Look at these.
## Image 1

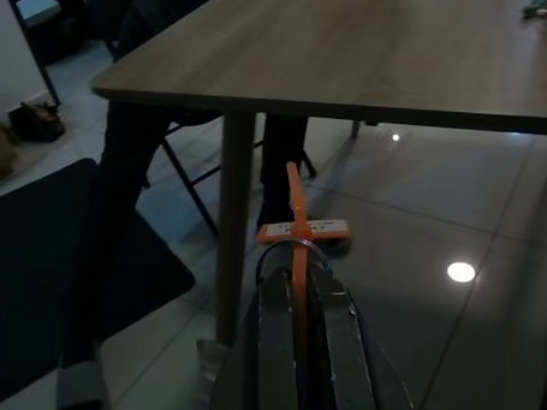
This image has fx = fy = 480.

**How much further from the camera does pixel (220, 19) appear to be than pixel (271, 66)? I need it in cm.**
18.2 centimetres.

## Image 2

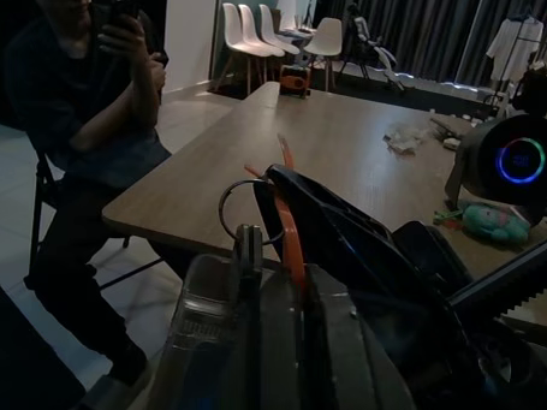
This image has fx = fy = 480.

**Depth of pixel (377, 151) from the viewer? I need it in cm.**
111.0 centimetres.

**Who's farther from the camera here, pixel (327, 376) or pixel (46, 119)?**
Pixel (46, 119).

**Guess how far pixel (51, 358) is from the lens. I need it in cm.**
123.4 centimetres.

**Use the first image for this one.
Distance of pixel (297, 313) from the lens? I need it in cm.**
8.8 centimetres.

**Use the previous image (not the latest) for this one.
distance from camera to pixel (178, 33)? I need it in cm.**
73.8 centimetres.

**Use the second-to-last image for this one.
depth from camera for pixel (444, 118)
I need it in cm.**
43.5 centimetres.

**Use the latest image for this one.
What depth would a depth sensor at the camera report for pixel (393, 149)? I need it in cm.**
113.9 centimetres.

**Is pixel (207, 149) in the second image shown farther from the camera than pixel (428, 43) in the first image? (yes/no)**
Yes.

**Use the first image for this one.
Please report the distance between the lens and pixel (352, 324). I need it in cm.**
8.3 centimetres.

